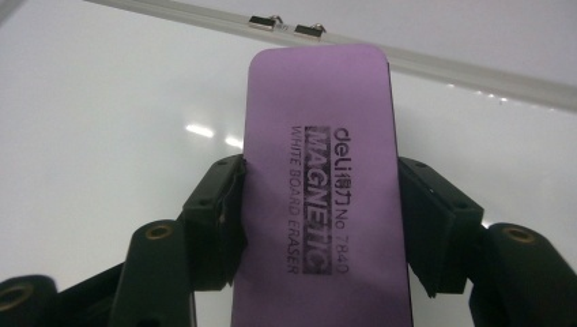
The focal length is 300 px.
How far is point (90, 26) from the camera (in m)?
0.22
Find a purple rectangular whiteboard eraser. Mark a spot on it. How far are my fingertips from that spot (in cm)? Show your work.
Where the fingertips would meet: at (311, 186), depth ~ 11.2 cm
Purple rectangular whiteboard eraser: at (321, 275), depth ~ 7.9 cm
Ahead = object depth - fingertip depth = 7.9 - 11.2 = -3.3 cm
Right of the fingertips ~ 0.0 cm
Down from the fingertips ~ 2.2 cm
Straight-line distance = sqrt(ahead**2 + right**2 + down**2) = sqrt((-3.3)**2 + 0.0**2 + 2.2**2) = 4.0 cm
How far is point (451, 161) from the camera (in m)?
0.16
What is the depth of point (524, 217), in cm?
14.3
